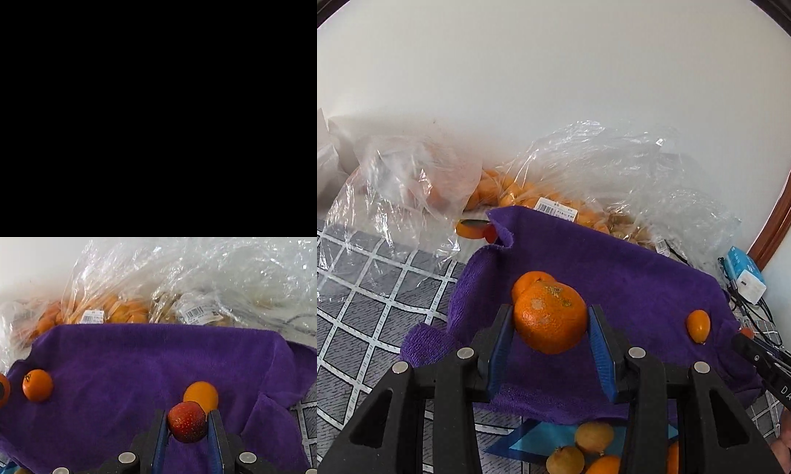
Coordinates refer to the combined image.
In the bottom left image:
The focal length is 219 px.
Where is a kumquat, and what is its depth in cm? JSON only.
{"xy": [202, 394], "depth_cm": 18.3}
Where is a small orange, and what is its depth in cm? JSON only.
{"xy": [37, 384], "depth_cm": 21.3}
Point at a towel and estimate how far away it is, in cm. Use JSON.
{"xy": [130, 368], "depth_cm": 25.8}
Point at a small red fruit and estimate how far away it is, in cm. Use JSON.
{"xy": [186, 426], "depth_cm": 10.6}
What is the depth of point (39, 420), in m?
0.206
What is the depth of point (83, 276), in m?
0.340
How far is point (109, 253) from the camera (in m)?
0.314
